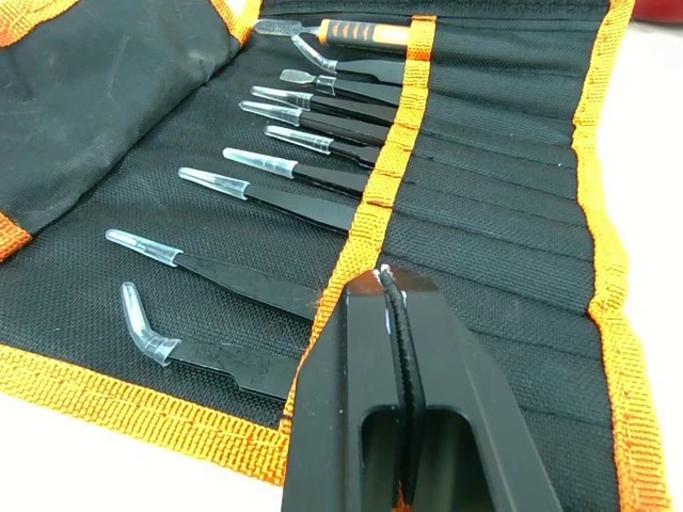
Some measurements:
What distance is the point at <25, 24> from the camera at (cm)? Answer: About 13.0 centimeters.
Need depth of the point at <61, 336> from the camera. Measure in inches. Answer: About 4.0 inches.
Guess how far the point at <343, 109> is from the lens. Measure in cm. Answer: About 15.8 centimeters.
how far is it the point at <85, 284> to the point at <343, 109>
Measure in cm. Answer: About 10.4 centimeters.
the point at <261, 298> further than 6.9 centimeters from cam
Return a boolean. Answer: True
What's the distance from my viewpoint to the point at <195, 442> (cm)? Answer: About 8.6 centimeters.
